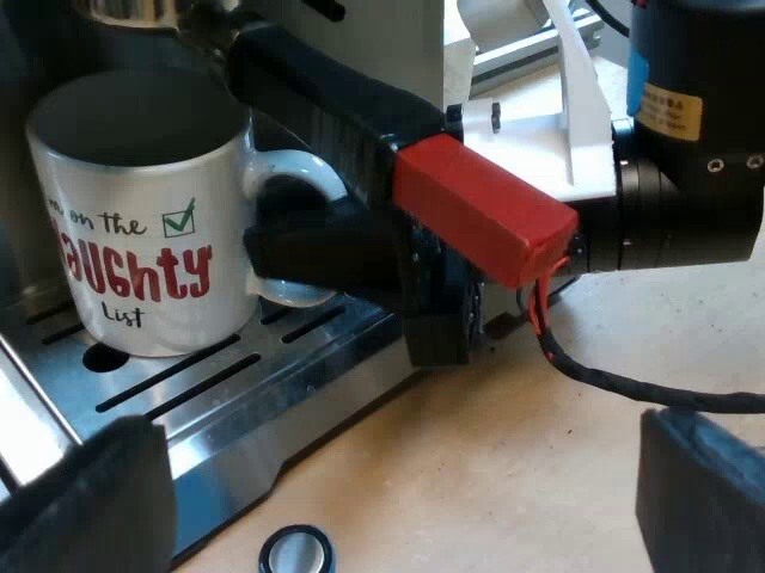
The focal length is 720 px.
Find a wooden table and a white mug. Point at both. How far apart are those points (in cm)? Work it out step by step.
Wooden table: at (502, 466), depth: about 35.3 cm
White mug: at (138, 227), depth: about 26.1 cm
Offset across the image: about 18.0 cm
Depth offset = 35.3 - 26.1 = 9.2 cm
Straight-line distance = sqrt(offset across the image^2 + depth offset^2) = sqrt(18.0^2 + 9.2^2) = 20.2 cm
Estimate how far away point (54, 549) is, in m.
0.081
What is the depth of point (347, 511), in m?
0.328
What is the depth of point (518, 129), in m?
0.271
